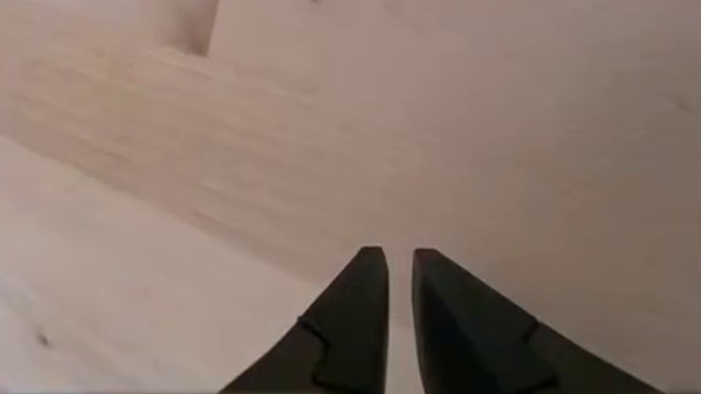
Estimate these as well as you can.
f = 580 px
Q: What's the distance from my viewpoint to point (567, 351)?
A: 6.8 centimeters
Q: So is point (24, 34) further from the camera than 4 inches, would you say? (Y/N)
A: Y
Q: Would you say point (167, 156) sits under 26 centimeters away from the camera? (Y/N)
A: Y
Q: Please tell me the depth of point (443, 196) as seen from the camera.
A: 13.0 centimeters
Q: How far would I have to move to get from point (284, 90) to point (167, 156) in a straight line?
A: 4.3 centimeters
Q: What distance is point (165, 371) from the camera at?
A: 17.6 centimeters
